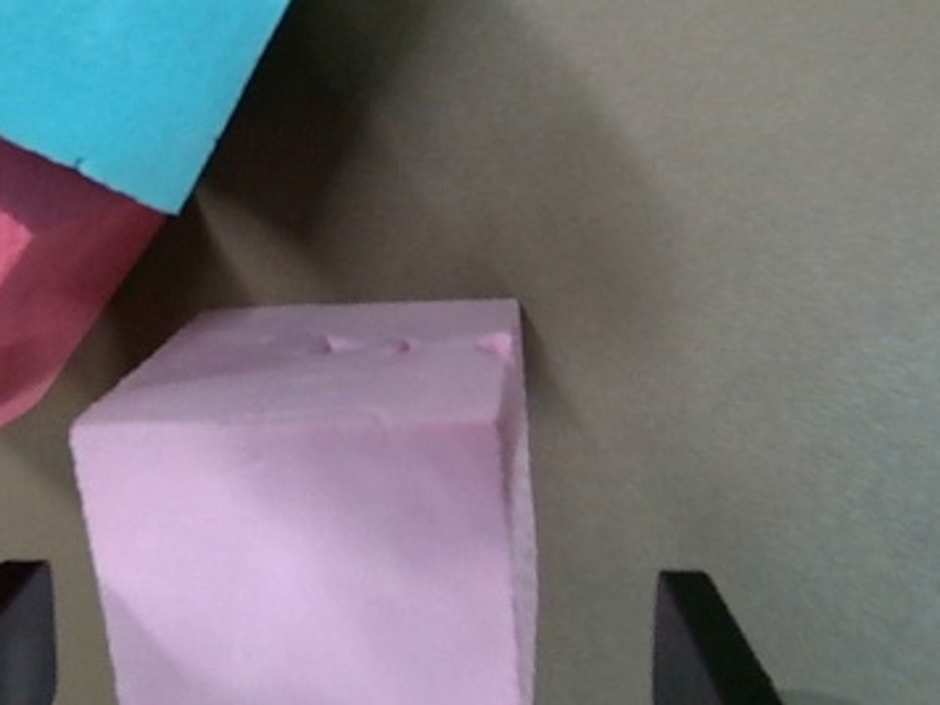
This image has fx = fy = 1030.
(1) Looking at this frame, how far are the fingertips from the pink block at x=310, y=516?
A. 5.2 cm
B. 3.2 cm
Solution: B. 3.2 cm
